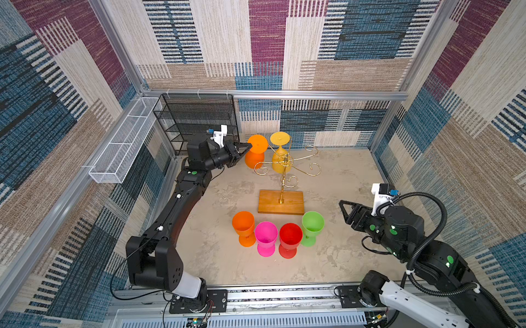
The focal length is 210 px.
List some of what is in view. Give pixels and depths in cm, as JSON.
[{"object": "red plastic wine glass", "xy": [291, 234], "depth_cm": 78.0}, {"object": "pink plastic wine glass", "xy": [266, 232], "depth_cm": 81.7}, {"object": "white wire mesh basket", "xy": [112, 166], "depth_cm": 71.3}]
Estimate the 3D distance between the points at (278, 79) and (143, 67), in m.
0.581
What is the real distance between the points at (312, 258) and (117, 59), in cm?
111.3
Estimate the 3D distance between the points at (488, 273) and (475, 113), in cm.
49.0
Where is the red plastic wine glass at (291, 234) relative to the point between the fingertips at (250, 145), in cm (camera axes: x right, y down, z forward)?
14.9, 33.0, 3.1
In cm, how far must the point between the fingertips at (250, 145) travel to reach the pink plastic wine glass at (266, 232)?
34.7
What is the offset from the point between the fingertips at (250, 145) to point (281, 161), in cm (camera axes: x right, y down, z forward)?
11.0, 5.9, 0.4
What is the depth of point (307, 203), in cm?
101.6
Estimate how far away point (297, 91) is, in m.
0.992
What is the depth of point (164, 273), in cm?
42.9
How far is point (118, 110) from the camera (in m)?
0.814
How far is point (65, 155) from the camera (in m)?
0.591
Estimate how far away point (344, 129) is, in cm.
117.9
